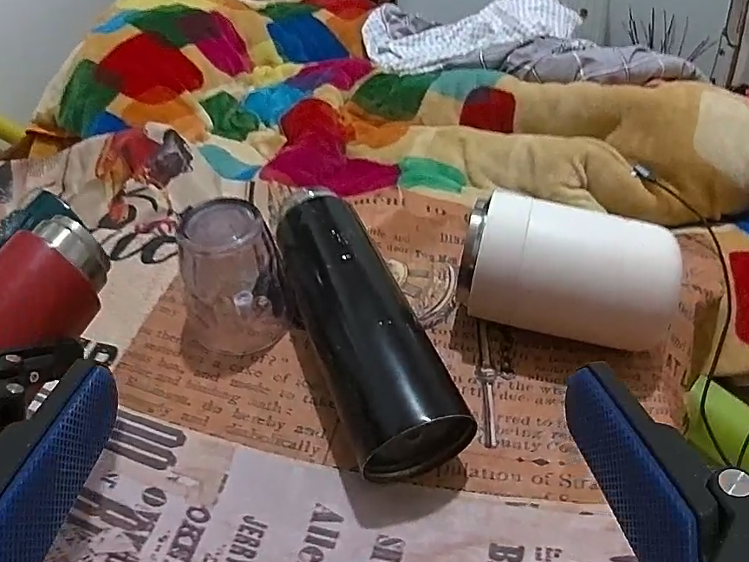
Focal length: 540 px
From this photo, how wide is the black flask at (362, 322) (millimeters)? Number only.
57
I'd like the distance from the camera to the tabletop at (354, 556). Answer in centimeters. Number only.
23.2
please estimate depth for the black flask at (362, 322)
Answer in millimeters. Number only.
283
